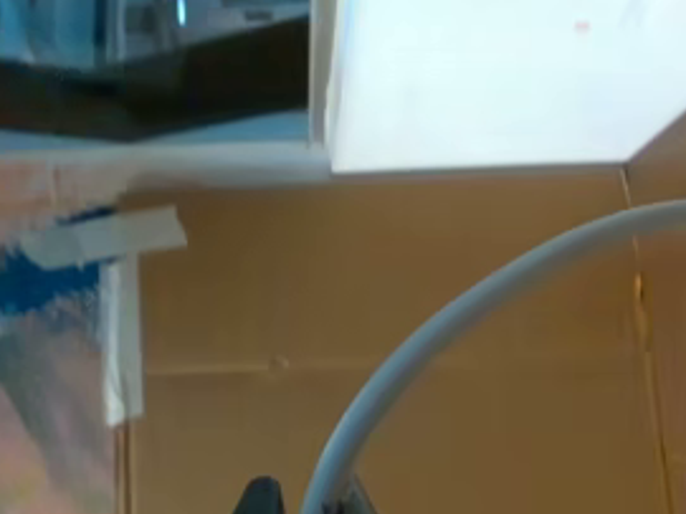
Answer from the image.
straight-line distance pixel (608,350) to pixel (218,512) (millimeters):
468
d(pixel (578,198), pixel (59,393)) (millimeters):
632
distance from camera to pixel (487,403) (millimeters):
925
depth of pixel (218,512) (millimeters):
882
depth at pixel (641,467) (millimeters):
929
